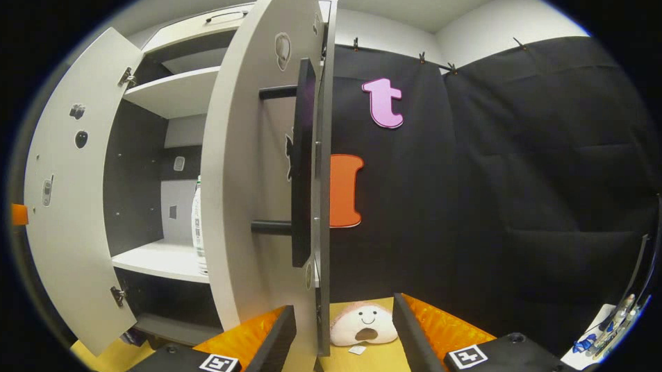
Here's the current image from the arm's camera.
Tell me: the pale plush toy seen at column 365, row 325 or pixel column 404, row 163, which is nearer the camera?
The pale plush toy seen at column 365, row 325
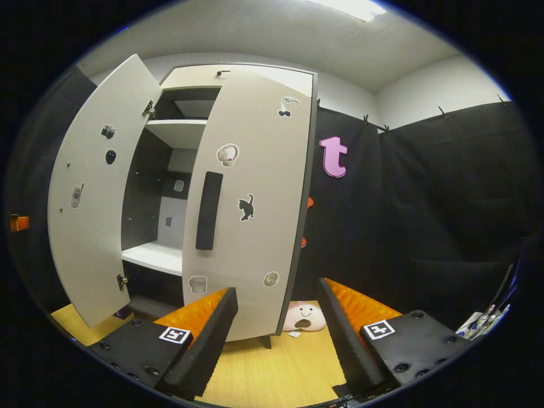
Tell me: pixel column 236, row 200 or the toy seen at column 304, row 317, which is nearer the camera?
Pixel column 236, row 200
